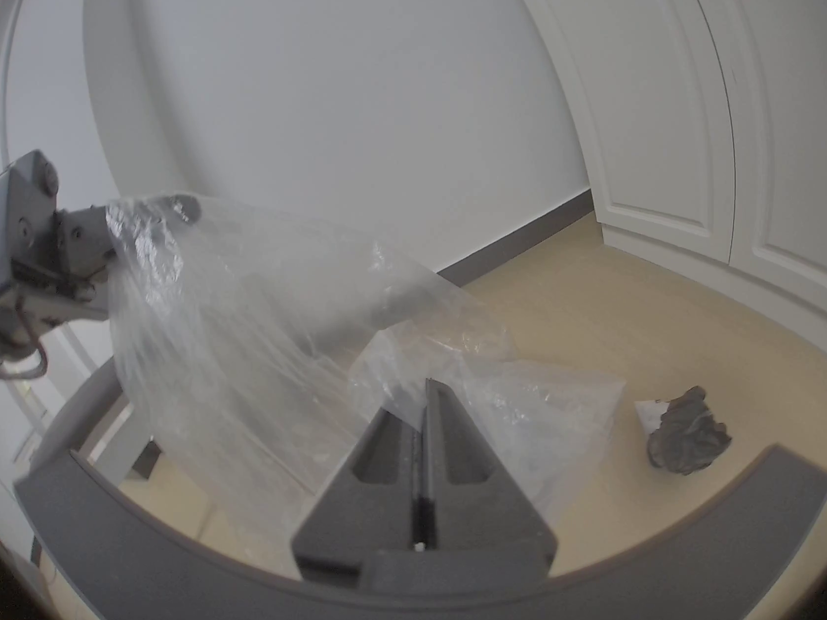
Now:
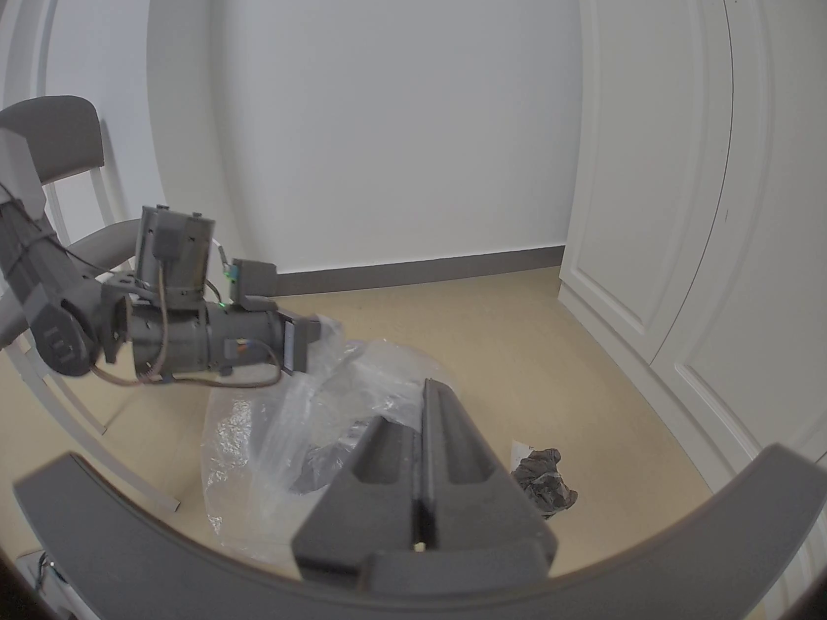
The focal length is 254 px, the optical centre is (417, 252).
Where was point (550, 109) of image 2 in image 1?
[515, 66]
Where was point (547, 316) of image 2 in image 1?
[604, 264]
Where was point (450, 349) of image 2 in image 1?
[524, 339]
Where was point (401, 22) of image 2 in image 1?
[341, 43]
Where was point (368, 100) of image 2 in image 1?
[340, 128]
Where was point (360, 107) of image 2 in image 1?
[336, 138]
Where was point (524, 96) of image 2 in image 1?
[486, 63]
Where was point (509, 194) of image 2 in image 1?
[513, 163]
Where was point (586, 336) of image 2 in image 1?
[651, 267]
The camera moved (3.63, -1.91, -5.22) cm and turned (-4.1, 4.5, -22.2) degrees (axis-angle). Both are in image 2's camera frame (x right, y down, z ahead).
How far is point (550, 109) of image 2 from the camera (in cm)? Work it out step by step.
Match in image 1: (515, 66)
Lens distortion: too large to triangulate
Depth by eye ≈ 72.6 cm
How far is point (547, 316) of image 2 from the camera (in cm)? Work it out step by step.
Match in image 1: (604, 264)
Lens distortion: too large to triangulate
Depth by eye ≈ 73.1 cm
